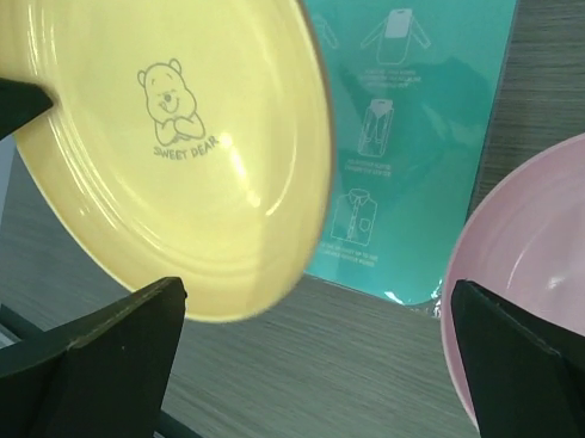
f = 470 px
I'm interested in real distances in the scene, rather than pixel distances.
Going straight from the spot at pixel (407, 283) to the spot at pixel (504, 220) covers 9.4 cm.
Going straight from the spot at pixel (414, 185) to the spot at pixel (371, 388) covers 15.2 cm.
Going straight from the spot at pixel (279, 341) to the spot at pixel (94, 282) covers 28.8 cm.
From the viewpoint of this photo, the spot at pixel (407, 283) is 32.9 cm away.
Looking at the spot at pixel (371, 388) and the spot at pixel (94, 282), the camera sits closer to the spot at pixel (371, 388).
